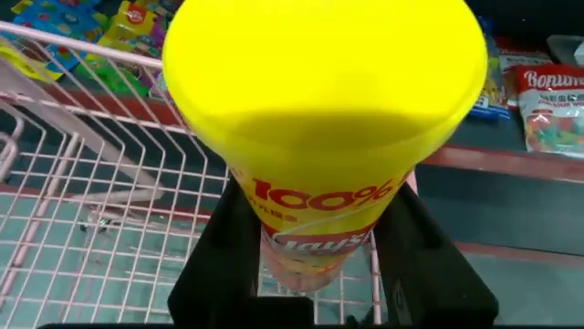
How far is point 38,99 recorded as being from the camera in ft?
0.995

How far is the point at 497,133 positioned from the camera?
0.501 m

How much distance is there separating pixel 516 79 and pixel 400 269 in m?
0.603

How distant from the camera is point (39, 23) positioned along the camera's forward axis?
48.7 centimetres

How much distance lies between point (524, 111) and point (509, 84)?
2.24 inches

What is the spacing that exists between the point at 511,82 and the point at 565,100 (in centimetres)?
8.6

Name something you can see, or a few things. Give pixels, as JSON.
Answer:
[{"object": "yellow lid", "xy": [324, 82]}]

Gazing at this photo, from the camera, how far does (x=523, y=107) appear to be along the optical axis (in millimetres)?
513

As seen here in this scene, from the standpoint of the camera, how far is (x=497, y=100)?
49.5 centimetres

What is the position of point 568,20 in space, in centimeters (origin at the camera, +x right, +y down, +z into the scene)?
(54.6, -30.1, 59.8)

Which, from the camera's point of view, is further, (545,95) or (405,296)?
(545,95)

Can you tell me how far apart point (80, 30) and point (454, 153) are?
26.06 inches

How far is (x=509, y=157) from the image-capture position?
496mm

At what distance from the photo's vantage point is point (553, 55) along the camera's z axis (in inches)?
22.70

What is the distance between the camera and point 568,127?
1.648ft

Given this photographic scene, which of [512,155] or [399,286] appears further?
[512,155]

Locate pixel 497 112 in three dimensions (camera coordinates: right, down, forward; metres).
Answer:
(0.334, -0.095, 0.488)
